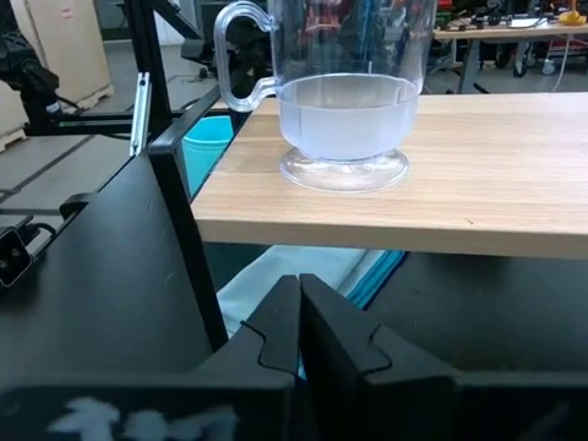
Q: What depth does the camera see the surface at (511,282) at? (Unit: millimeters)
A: 370 mm
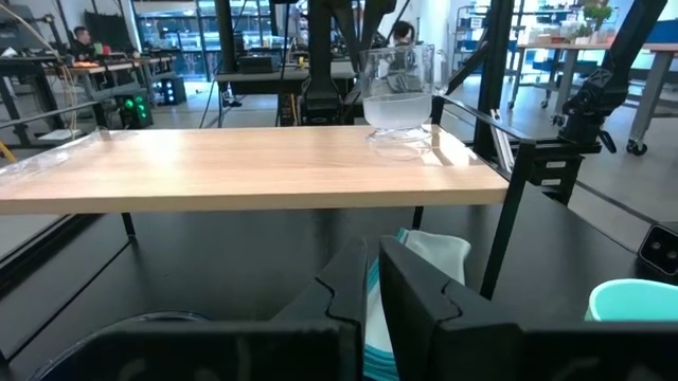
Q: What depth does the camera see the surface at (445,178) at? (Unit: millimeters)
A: 247 mm
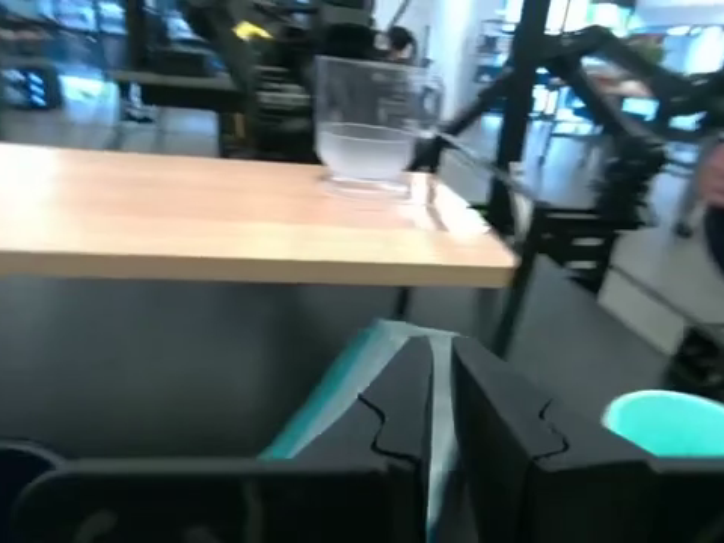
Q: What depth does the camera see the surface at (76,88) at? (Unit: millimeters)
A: 4065 mm
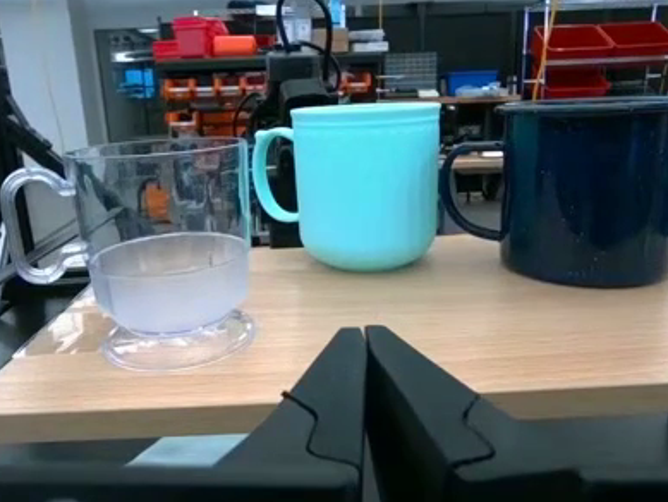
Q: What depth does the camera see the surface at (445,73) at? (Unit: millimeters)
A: 3806 mm
